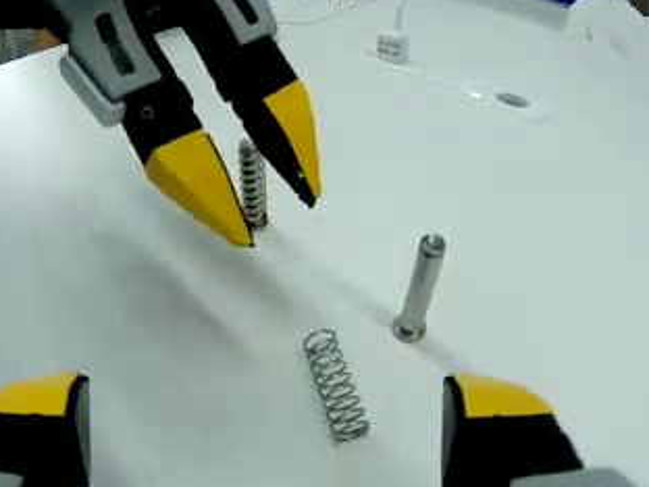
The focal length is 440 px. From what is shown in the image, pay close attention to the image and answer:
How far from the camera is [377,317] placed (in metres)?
0.221

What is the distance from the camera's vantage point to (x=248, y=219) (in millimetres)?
262

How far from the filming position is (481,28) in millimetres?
733

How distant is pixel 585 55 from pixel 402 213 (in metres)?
0.657

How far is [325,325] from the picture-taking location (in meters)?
0.215

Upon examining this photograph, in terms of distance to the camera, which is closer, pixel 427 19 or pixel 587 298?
pixel 587 298

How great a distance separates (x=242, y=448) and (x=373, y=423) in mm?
55

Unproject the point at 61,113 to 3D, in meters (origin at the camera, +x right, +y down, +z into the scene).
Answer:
(-0.282, -0.133, 0.395)

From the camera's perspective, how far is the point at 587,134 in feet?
1.295

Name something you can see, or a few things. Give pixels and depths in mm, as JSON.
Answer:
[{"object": "spring", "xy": [333, 386], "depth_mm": 187}, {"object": "pin", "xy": [421, 288], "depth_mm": 187}]

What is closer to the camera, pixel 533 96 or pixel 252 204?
pixel 252 204

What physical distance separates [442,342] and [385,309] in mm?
34

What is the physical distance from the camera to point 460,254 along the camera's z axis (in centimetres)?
25.7

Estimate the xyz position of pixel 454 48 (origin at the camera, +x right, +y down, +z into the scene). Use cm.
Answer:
(20.6, -28.5, 60.0)

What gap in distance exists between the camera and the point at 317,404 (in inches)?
7.16

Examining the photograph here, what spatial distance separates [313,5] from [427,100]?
0.530m

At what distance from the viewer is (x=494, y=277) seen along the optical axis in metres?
0.243

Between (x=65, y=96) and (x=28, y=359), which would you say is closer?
(x=28, y=359)
